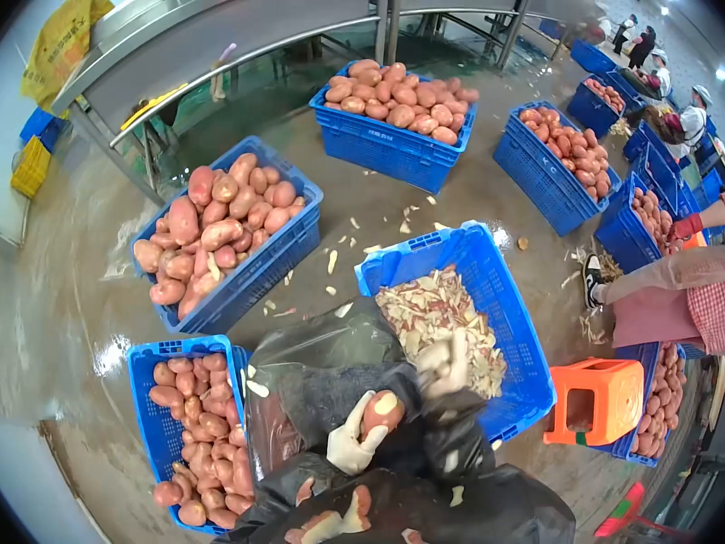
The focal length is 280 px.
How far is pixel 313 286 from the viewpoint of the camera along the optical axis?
37.84 inches

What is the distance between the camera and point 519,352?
0.688 m

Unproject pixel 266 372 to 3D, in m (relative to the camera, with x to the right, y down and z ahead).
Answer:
(-0.170, 0.179, 0.451)

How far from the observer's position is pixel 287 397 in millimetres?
444

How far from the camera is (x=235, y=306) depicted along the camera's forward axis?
0.815 meters

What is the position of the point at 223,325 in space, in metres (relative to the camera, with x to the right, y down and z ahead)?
(-0.466, 0.180, 0.835)

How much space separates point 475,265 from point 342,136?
680 mm

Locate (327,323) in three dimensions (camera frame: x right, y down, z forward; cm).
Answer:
(-6.7, 9.7, 51.9)

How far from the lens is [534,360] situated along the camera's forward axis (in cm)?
62.8

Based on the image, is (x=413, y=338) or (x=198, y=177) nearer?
(x=198, y=177)

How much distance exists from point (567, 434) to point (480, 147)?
4.396ft

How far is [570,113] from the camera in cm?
141.6

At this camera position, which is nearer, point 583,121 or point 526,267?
point 526,267

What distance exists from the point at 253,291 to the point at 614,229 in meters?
1.579

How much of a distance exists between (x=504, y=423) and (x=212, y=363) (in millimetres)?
808

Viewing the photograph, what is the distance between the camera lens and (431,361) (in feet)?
1.304

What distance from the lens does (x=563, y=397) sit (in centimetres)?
71.3

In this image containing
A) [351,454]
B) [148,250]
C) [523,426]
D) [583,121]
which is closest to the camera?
[351,454]

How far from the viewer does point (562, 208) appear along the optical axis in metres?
0.929

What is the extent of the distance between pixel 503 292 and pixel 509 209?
564 mm

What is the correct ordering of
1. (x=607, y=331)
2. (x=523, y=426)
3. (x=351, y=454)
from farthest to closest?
1. (x=607, y=331)
2. (x=523, y=426)
3. (x=351, y=454)

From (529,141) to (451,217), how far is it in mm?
491

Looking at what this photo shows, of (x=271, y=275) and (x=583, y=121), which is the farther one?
(x=583, y=121)
